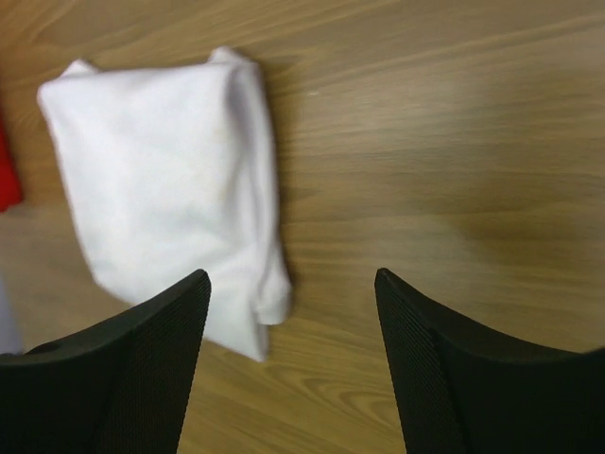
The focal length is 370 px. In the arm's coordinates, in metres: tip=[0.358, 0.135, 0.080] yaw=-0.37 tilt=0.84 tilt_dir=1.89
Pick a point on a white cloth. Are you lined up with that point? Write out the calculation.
White cloth: at (164, 150)
Spot straight below the gripper: (365, 238)
Gap right in the picture ≈ -0.129 m
Gap up in the picture ≈ 0.045 m
Picture right, in the arm's axes = (cos(yaw), sin(yaw)) = (cos(-0.37), sin(-0.37)) = (0.932, -0.362)
Picture up, in the arm's axes = (-sin(yaw), cos(yaw)) = (0.362, 0.932)
Move = gap right × picture right + gap up × picture up = -0.129 × (0.932, -0.362) + 0.045 × (0.362, 0.932) = (-0.104, 0.089) m
Target = tip + move = (0.358, 0.135) + (-0.104, 0.089) = (0.254, 0.224) m
Length of the move = √((-0.104)² + 0.089²) = 0.137 m
Lined up (within 0.02 m)? 0.137 ≥ 0.02, so no
